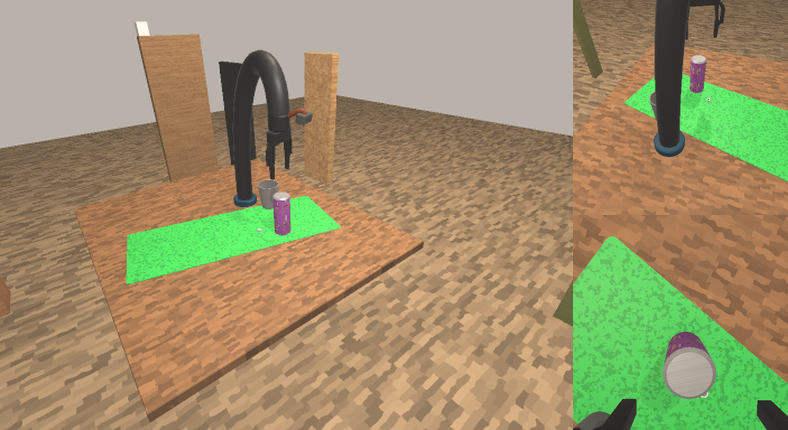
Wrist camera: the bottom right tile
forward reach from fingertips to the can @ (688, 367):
0.07 m
